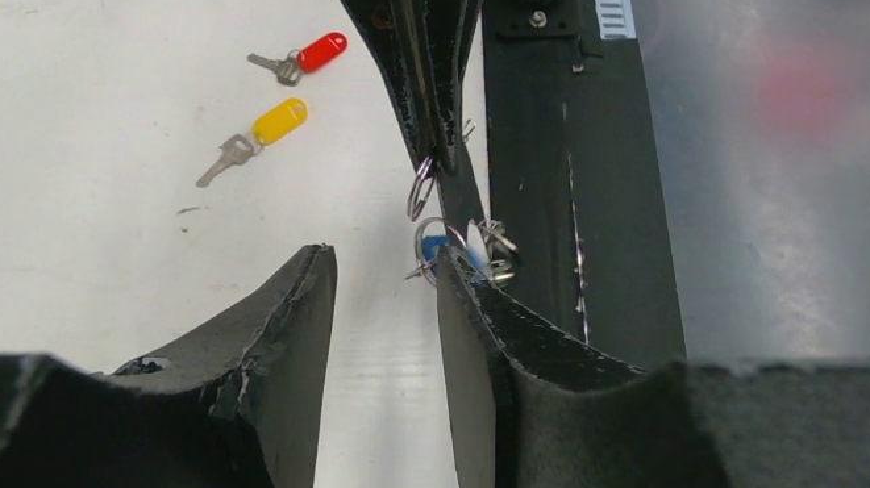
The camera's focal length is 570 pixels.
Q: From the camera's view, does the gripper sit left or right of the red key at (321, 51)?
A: right
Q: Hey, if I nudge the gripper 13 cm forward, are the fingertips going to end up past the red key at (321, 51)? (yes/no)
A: no
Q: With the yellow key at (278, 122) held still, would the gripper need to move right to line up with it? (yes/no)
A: no
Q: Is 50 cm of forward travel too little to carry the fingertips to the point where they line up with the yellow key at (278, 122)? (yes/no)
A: no
